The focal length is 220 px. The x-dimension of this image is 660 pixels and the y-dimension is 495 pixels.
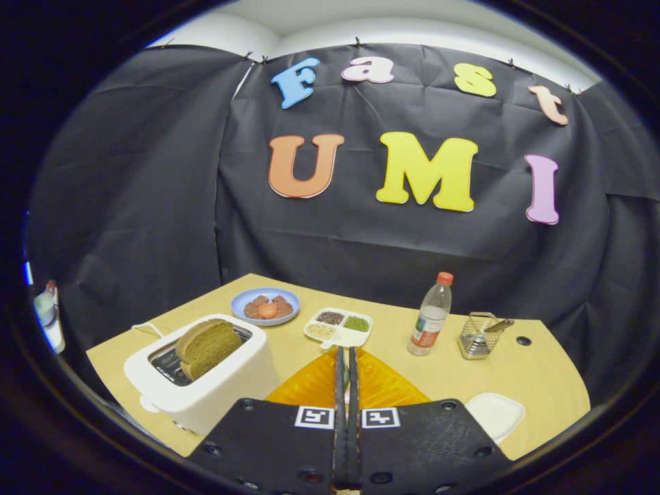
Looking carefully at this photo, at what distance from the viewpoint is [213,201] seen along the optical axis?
94.0 centimetres

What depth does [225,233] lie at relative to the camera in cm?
97.2

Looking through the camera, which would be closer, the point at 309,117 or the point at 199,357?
the point at 199,357

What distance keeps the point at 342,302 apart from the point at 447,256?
418 mm

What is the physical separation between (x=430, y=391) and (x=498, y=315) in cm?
63.1

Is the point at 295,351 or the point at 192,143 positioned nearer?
the point at 295,351

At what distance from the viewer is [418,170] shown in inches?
27.90

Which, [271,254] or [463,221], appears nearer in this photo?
[463,221]

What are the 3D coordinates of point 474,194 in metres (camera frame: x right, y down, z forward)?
(0.513, -0.227, 0.652)

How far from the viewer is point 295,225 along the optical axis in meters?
0.879

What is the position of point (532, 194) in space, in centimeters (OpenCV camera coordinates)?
(75.2, -24.1, 54.5)

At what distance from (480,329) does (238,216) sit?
1011 mm

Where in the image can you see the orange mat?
[384,388]

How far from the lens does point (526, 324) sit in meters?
0.485

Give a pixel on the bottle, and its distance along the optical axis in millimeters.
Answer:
(430, 316), 402 millimeters

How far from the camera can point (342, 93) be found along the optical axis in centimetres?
72.4

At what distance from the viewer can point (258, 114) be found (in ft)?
2.723

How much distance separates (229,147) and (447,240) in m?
1.060

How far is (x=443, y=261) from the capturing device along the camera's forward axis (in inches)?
28.71
